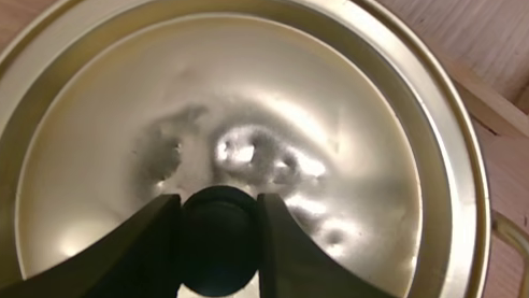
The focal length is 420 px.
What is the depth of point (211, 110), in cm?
14.0
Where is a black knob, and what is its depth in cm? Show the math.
Location: (219, 241)
Opposite edges: (213, 296), (227, 186)
Size in pixels = sqrt((227 - 213)^2 + (296 - 186)^2) = 111 px
Real size: about 3.0 cm
Distance = focal length * real size / size in pixels = 420 * 3.0 / 111 = 11.4 cm
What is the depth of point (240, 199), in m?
0.118
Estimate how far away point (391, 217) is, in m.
0.142
